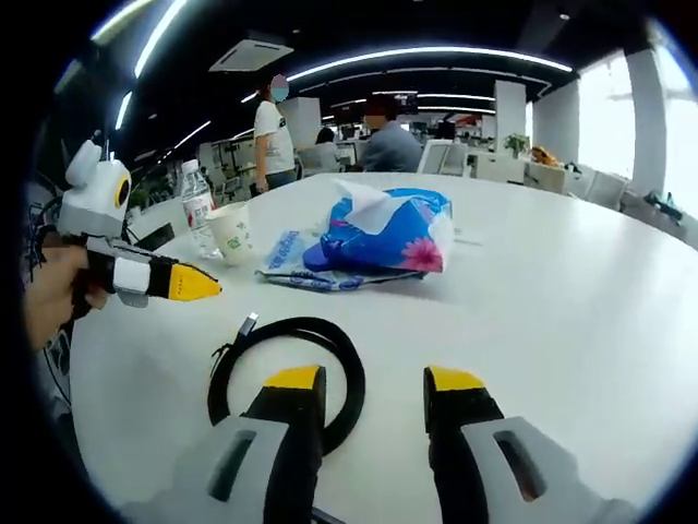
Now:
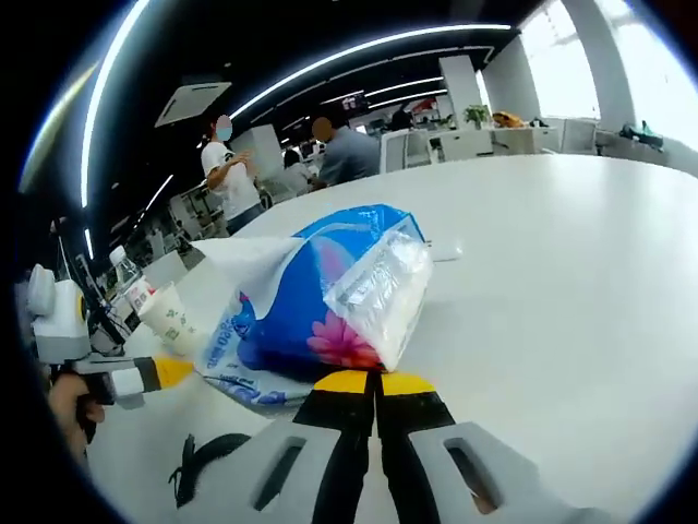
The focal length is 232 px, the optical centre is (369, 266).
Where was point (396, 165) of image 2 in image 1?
[432, 169]
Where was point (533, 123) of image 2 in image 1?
[568, 167]
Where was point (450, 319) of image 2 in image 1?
[469, 274]
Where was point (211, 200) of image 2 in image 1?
[239, 155]
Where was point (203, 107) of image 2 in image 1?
[259, 65]
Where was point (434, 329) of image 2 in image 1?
[458, 276]
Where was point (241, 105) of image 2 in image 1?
[296, 73]
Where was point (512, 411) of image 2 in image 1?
[504, 327]
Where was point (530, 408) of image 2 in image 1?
[516, 330]
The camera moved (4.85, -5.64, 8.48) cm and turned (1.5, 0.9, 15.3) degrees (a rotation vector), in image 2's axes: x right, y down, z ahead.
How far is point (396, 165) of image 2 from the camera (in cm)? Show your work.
Same point in image 1: (432, 169)
Lens distortion: too large to triangulate
Depth by eye ≈ 130.8 cm
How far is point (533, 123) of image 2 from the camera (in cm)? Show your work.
Same point in image 1: (568, 167)
Lens distortion: too large to triangulate
Depth by eye ≈ 192.0 cm
